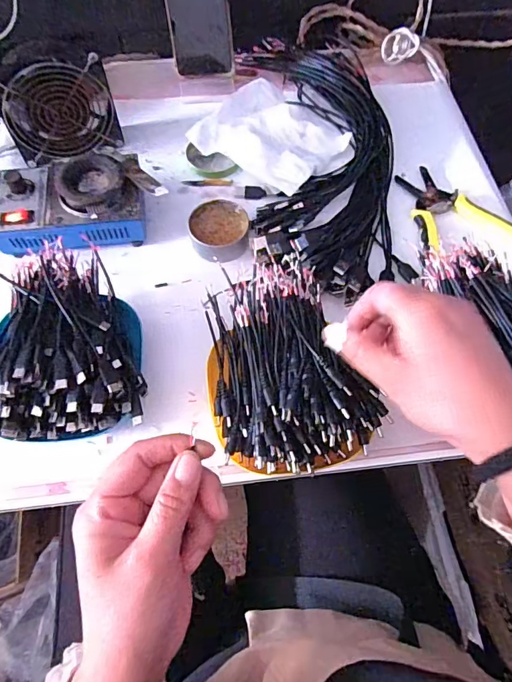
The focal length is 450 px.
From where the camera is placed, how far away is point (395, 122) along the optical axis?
0.585 m

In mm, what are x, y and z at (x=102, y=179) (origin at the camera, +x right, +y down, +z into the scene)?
(-158, -167, 469)

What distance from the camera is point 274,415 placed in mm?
350

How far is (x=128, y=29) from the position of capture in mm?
612

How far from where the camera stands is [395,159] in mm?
561

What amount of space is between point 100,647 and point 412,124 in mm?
629

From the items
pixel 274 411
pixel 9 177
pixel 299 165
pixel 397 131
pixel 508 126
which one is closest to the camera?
pixel 274 411

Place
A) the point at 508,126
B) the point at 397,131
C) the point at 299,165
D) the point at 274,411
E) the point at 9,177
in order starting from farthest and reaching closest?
the point at 508,126 → the point at 397,131 → the point at 299,165 → the point at 9,177 → the point at 274,411

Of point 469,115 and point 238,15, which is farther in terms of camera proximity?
point 469,115

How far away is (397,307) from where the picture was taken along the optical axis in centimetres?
27.4

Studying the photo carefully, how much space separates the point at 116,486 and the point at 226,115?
46.5cm

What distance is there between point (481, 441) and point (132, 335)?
0.292 meters

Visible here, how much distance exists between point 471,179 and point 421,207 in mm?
81

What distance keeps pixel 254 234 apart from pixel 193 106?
234mm

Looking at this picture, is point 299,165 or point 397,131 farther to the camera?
point 397,131

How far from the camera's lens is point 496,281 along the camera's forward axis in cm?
40.5

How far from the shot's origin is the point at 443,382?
0.257m

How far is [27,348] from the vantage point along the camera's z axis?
13.98 inches

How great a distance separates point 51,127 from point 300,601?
1.854ft

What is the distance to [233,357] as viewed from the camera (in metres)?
0.401

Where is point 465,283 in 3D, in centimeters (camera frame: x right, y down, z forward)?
(18.5, -5.1, 40.2)

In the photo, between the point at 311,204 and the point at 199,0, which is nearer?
the point at 311,204

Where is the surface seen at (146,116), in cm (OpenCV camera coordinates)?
(-14.1, -28.8, 58.5)
